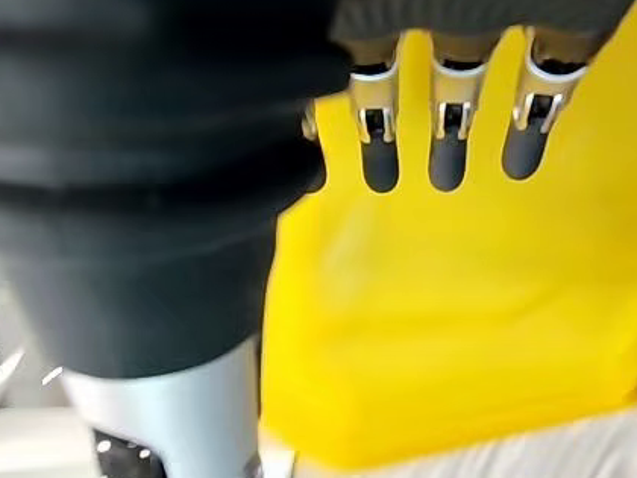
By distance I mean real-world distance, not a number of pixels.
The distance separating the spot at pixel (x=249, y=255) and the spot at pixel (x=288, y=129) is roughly 0.019 m.
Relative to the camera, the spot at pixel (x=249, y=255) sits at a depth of 0.071 m.
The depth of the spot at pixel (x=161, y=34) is 0.048 m.
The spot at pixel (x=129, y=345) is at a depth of 0.070 m.
